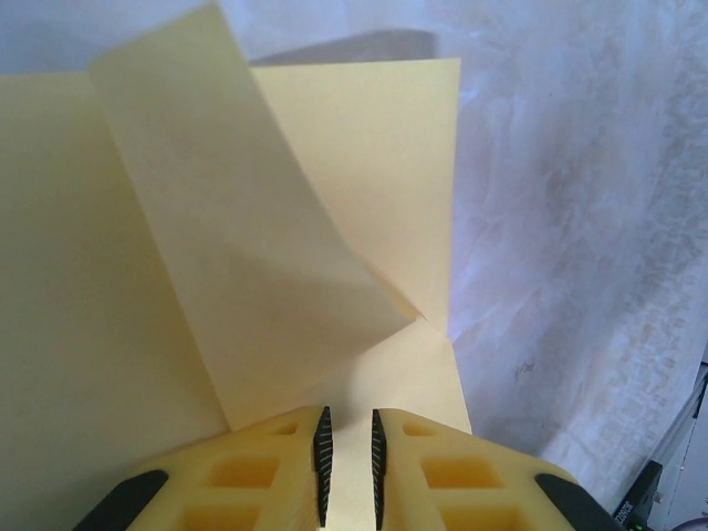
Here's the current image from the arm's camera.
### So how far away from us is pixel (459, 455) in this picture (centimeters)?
approximately 7.0 centimeters

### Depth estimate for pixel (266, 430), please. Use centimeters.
approximately 7.8 centimeters

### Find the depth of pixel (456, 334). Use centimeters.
approximately 12.2 centimeters

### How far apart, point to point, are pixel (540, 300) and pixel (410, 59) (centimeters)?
approximately 10.3 centimeters

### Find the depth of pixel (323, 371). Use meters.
approximately 0.090 meters

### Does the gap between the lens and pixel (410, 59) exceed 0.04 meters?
yes

